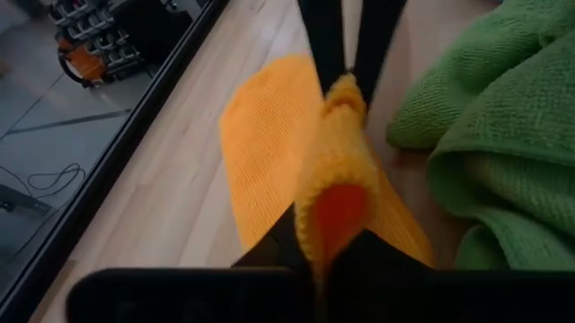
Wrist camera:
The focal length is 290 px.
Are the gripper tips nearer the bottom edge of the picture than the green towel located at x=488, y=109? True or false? true
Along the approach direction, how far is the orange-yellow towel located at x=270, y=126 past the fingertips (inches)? 4.7 inches
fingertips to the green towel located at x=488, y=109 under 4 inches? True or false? true
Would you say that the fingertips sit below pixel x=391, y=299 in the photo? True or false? false
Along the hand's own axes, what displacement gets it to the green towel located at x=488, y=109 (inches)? right 2.7 inches, up 1.4 inches, forward 0.8 inches
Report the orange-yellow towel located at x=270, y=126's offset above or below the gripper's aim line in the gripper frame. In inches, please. up 0.3 inches
